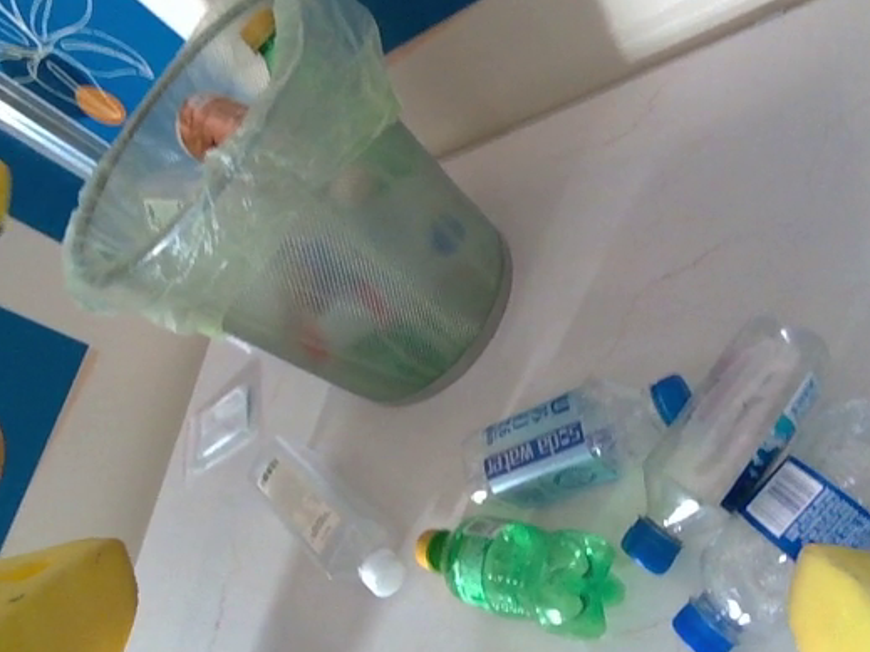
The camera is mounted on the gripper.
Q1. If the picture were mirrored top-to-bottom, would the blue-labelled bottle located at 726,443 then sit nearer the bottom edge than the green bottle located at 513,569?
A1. yes

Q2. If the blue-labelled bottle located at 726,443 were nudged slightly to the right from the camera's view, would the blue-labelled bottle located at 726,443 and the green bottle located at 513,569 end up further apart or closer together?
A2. further apart

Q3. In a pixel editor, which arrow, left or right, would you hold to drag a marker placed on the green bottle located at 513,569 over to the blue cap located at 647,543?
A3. right

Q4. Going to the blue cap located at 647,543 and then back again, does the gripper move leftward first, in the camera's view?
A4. no

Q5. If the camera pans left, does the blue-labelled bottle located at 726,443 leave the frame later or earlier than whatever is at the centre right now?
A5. earlier

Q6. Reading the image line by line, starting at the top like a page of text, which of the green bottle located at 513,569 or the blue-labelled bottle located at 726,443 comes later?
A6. the green bottle

